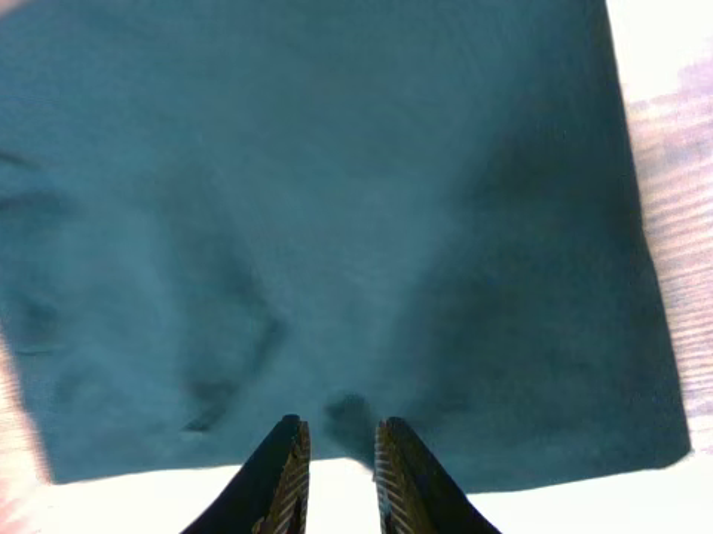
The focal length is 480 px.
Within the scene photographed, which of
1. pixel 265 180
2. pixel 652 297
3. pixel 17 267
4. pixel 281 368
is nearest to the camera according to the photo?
pixel 652 297

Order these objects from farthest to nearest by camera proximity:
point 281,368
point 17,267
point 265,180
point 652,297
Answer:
point 17,267 → point 281,368 → point 265,180 → point 652,297

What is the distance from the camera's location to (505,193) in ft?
0.577

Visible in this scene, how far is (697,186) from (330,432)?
18.1 cm

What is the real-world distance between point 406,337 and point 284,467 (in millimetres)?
139

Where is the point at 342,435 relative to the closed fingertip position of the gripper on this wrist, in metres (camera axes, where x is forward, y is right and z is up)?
(0.139, -0.004, -0.047)

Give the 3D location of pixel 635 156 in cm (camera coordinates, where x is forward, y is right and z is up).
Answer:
(16.0, 9.1, 3.6)

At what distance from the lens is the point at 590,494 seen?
0.657 ft

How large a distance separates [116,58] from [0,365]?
9.12 inches

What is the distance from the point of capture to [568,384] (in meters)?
0.189

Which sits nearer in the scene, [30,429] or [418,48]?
[418,48]

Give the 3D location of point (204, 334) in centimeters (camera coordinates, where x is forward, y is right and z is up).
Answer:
(24.5, -7.8, -3.5)

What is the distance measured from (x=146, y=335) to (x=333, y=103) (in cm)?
16.4

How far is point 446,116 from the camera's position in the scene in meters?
0.175

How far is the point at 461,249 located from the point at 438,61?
69 mm

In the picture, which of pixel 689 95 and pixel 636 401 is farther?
pixel 636 401

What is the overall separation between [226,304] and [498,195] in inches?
5.36

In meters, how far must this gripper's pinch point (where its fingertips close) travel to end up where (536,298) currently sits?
0.115

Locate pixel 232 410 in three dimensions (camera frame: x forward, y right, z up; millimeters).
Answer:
(254, -66, -76)

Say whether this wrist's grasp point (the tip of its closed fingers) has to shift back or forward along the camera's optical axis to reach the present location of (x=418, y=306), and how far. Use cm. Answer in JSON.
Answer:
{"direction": "forward", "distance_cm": 10.6}

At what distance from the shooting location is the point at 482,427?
0.207 m

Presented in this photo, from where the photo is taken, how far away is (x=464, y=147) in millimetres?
176

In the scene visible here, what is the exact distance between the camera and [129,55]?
0.211 metres

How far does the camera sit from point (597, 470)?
7.72 inches

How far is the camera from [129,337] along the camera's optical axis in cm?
26.5

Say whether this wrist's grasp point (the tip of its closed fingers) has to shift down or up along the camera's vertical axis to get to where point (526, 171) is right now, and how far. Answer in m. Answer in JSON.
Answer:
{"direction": "up", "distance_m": 0.068}

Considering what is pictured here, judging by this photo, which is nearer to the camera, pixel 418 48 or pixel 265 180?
pixel 418 48
